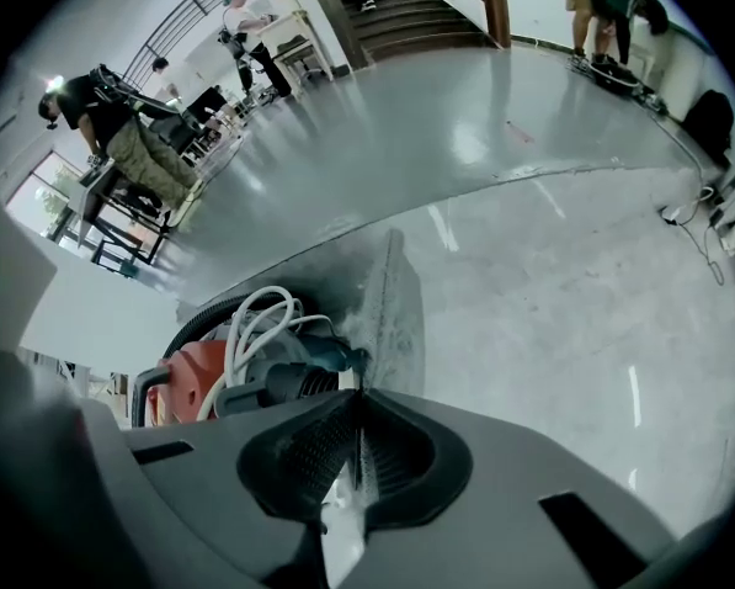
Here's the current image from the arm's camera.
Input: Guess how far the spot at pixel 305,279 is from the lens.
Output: 35.6 centimetres.
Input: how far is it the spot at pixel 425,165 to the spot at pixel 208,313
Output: 42.5 centimetres.
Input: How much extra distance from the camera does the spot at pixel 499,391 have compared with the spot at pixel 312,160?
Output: 11.8 centimetres.
